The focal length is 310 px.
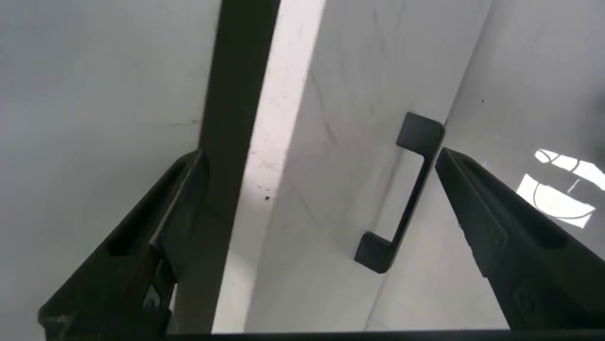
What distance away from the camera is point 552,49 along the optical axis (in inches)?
7.46

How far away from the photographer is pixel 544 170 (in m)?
0.197

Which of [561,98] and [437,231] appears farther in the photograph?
[437,231]

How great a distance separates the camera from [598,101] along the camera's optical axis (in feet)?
0.588

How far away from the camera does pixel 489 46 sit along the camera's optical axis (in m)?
0.210

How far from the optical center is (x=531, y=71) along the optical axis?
19.7 cm

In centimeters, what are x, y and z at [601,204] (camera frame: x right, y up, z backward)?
(18.4, -2.0, -18.6)

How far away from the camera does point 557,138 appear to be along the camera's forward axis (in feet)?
0.630

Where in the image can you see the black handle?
(417, 197)

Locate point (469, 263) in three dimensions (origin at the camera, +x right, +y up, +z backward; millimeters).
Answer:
(127, -69, -229)

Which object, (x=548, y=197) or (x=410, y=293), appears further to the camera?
(x=410, y=293)

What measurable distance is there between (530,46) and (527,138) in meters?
0.058

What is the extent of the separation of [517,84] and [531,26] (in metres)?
0.035

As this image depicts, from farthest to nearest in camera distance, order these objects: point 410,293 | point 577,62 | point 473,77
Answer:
point 410,293 → point 473,77 → point 577,62

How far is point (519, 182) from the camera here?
0.677 feet

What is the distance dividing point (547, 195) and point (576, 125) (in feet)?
0.148

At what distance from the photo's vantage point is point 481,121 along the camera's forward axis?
21.7cm

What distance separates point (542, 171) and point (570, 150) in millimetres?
19
